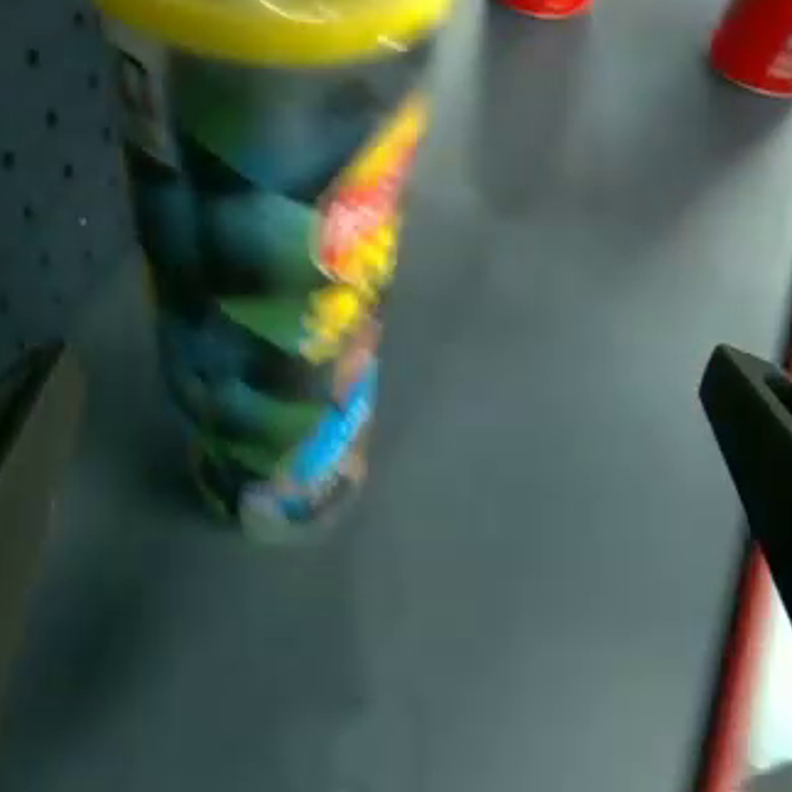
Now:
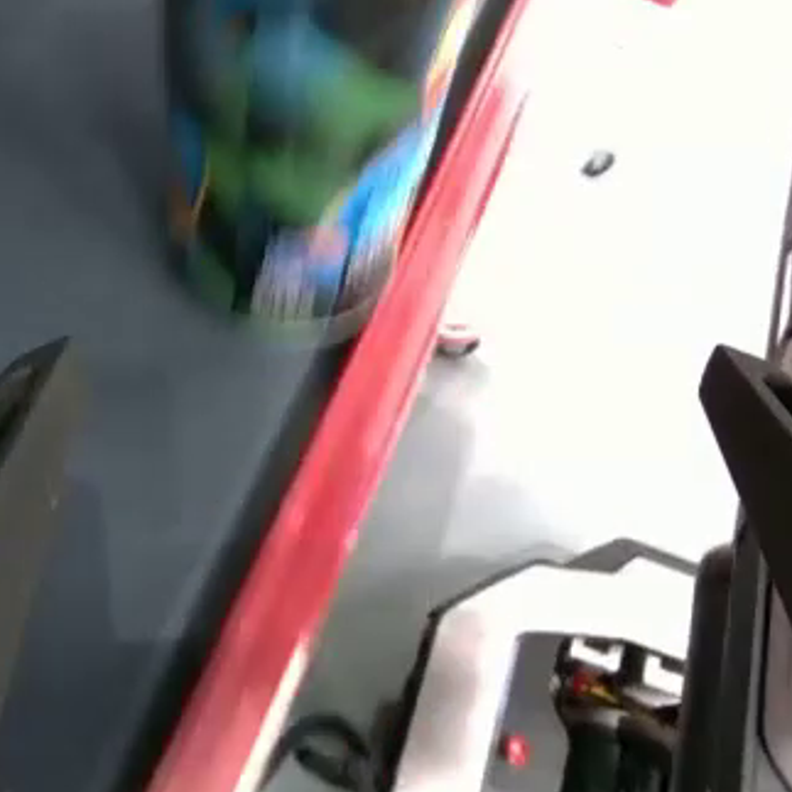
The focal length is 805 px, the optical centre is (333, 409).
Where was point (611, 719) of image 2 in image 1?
out of view
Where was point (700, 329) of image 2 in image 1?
out of view
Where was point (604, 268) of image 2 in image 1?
hidden
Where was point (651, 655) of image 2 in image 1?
out of view
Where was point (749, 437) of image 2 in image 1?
on the gripper
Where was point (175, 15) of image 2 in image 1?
moved
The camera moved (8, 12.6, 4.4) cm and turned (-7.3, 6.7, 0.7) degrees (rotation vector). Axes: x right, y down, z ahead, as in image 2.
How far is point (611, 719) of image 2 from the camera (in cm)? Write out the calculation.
In image 1: out of view, so can't triangulate
Depth ≈ 96.2 cm
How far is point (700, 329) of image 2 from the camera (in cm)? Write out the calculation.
In image 1: out of view, so can't triangulate
Depth ≈ 143.4 cm
